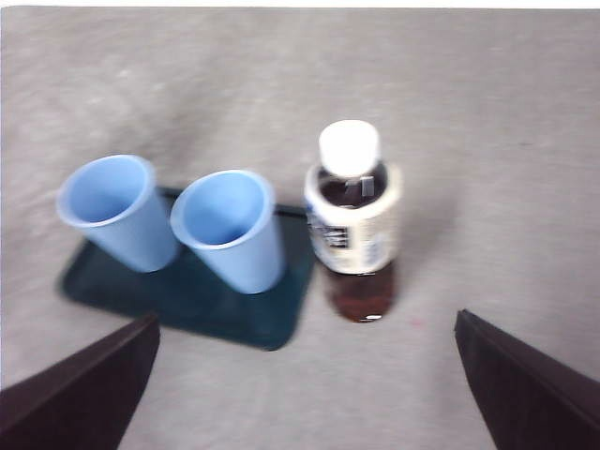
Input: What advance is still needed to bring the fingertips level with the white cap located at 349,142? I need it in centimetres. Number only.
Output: 14.4
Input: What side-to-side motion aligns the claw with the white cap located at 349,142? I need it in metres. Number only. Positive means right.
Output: +0.024
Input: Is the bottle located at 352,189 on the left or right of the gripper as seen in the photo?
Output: right
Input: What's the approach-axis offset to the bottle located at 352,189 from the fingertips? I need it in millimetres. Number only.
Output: 143
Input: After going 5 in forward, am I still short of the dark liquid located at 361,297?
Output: Yes.
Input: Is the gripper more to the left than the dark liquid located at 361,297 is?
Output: Yes.
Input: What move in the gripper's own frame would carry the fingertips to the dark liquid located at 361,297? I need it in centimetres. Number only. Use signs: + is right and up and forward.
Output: +4.4, -11.3, +20.1
